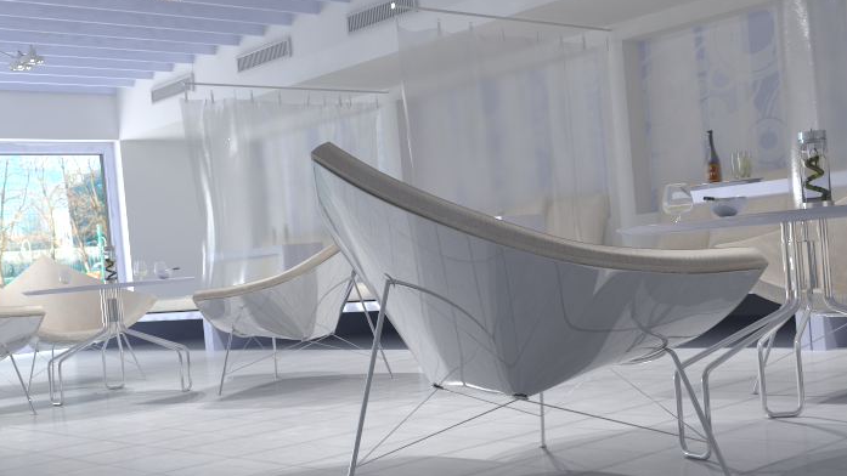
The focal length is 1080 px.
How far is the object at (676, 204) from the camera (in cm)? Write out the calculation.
Endpoints: (677, 183), (677, 221)
Real size ≈ 9.1 cm
Apparent size = 221 - 183 = 38 px
Depth = focal length × real size / apparent size = 1080 × 9.1 / 38 = 258.6 cm
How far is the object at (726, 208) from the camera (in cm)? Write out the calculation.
Endpoints: (707, 206), (746, 204)
Real size ≈ 8.6 cm
Apparent size = √((746 - 707)² + (206 - 204)²) = 39 px
Depth = focal length × real size / apparent size = 1080 × 8.6 / 39 = 238.2 cm
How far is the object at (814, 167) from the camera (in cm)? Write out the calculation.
Endpoints: (808, 130), (813, 203)
Real size ≈ 17.0 cm
Apparent size = √((813 - 808)² + (203 - 130)²) = 73 px
Depth = focal length × real size / apparent size = 1080 × 17.0 / 73 = 251.5 cm
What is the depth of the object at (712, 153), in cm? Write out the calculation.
Endpoints: (710, 130), (714, 182)
Real size ≈ 28.2 cm
Apparent size = √((714 - 710)² + (182 - 130)²) = 52 px
Depth = focal length × real size / apparent size = 1080 × 28.2 / 52 = 585.7 cm
